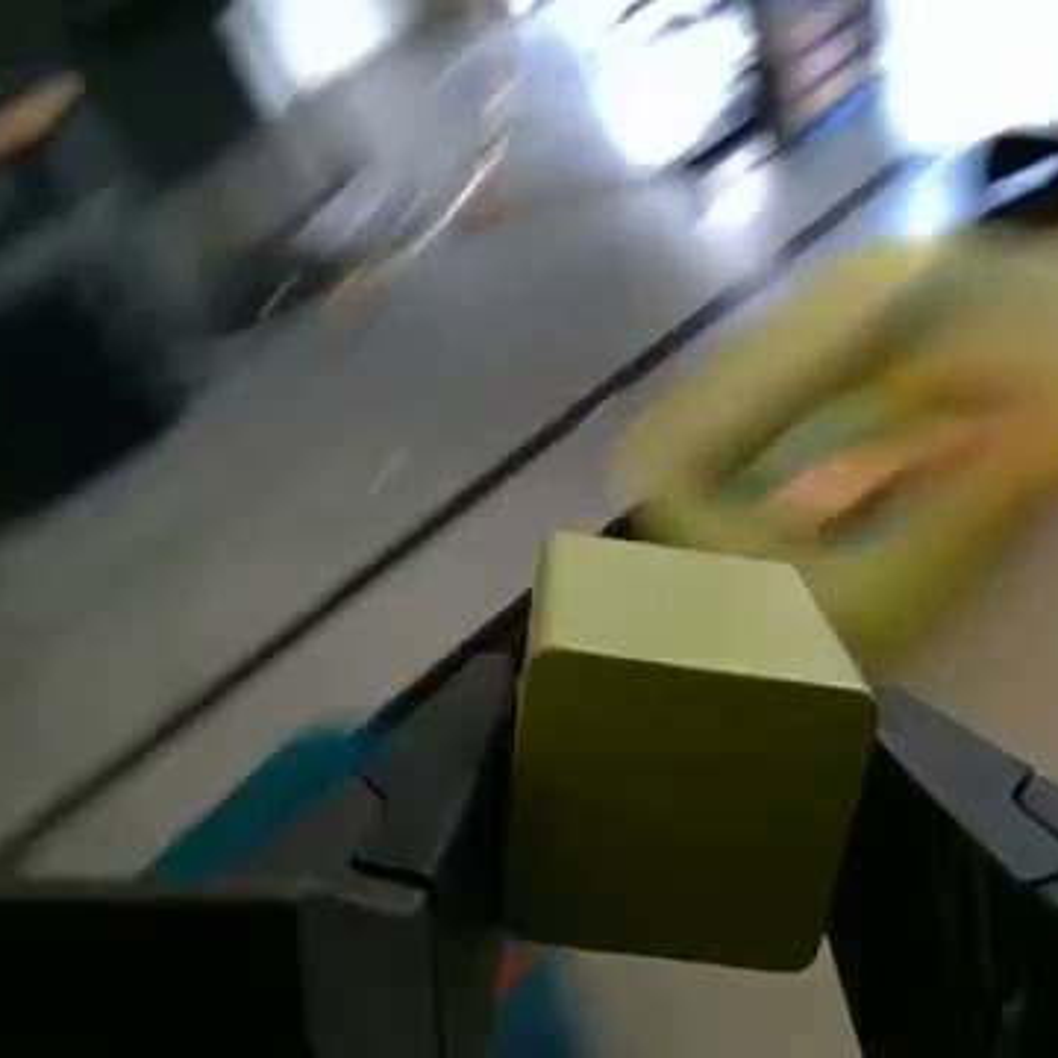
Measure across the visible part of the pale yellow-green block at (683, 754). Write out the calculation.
True span ~ 2.9 cm
Edges: (518, 732), (858, 779)
Apparent span = sqrt((858 - 518)**2 + (779 - 732)**2) = 343 px
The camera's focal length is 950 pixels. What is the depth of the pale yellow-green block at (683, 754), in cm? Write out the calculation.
Depth = focal length * true span / apparent span = 950 * 2.9 / 343 = 8.0 cm
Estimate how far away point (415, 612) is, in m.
1.78
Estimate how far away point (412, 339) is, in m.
2.64
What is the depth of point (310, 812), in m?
0.07
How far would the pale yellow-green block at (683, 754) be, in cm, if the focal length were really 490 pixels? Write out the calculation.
Depth = focal length * true span / apparent span = 490 * 2.9 / 343 = 4.1 cm
